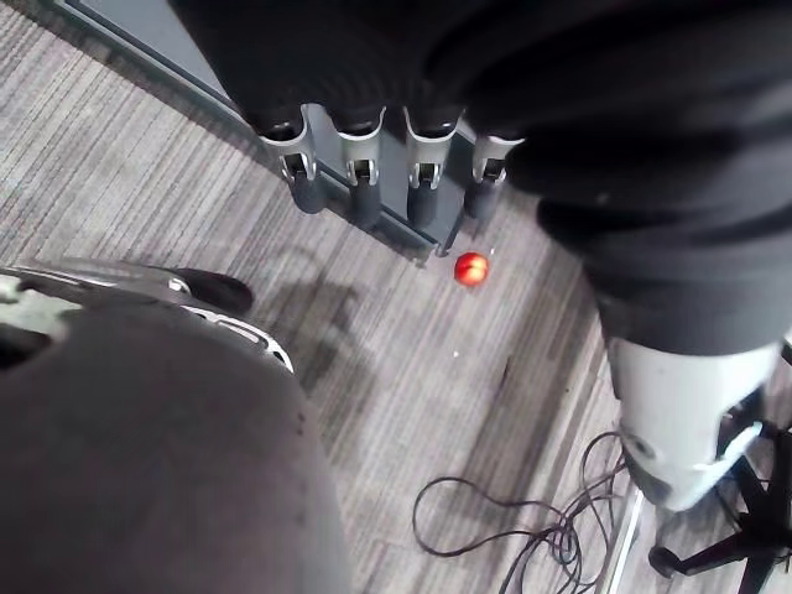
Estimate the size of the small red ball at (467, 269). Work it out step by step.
True size ≈ 5.9 cm
Edges: (454, 269), (488, 269)
Size in pixels = 488 - 454 = 34 px
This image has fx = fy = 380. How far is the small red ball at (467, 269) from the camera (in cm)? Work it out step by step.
Distance = focal length * true size / size in pixels = 380 * 5.9 / 34 = 65.9 cm
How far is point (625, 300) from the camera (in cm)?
7.2
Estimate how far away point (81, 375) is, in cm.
11.0
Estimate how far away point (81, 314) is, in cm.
13.6
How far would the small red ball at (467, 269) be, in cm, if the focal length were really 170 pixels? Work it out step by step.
Distance = focal length * true size / size in pixels = 170 * 5.9 / 34 = 29.5 cm
